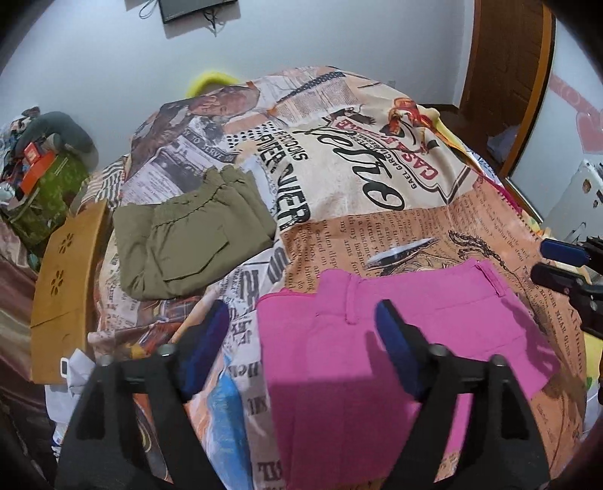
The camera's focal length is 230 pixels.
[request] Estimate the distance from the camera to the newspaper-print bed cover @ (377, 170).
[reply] 31.6 centimetres.
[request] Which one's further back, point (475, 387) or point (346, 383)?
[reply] Point (346, 383).
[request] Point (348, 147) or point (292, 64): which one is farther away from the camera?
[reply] Point (292, 64).
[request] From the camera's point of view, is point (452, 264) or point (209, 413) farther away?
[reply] Point (452, 264).
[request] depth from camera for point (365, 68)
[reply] 122.9 centimetres.
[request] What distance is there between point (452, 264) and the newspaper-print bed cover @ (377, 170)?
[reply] 16.9 centimetres.
